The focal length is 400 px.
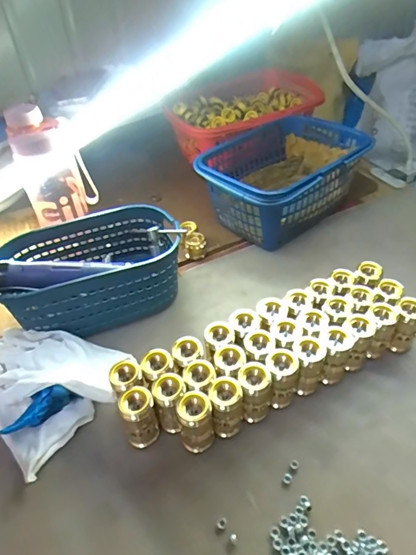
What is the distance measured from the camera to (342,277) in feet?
1.547

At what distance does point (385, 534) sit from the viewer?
1.074 feet

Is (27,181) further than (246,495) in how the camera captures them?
Yes

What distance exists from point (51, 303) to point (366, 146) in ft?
1.568

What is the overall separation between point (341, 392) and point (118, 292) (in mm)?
273

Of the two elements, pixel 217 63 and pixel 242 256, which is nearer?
pixel 242 256

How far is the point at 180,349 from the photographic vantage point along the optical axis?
1.353 feet

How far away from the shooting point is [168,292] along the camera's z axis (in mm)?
506

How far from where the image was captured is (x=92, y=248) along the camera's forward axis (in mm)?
573

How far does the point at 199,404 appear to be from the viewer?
368 millimetres

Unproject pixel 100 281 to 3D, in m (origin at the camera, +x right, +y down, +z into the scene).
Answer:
(-0.123, 0.004, 0.458)

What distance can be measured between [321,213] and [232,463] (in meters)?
0.396

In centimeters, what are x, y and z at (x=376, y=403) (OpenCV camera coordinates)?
(17.5, 13.1, 41.9)

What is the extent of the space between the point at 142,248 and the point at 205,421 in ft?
1.021

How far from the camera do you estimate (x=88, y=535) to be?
1.102ft

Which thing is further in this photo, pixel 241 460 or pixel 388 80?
pixel 388 80

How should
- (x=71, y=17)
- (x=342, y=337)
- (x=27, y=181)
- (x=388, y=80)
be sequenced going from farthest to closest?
(x=388, y=80)
(x=71, y=17)
(x=27, y=181)
(x=342, y=337)

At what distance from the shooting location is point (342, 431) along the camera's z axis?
15.68 inches

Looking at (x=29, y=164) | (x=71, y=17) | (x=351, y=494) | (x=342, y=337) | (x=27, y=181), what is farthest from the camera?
(x=71, y=17)

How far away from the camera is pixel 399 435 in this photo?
39.2 cm

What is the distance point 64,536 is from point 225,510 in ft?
0.445

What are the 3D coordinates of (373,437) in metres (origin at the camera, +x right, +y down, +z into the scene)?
(0.162, 0.157, 0.393)

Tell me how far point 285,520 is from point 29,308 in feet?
1.107
